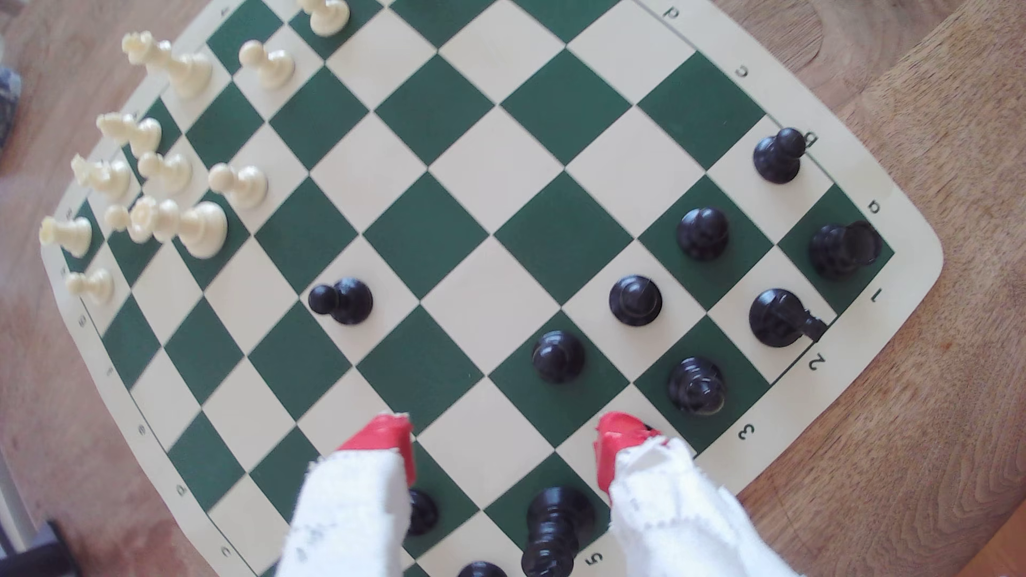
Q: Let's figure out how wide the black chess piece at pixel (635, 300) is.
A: 1.8 cm.
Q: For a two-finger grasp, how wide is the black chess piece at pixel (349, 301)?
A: 1.6 cm.
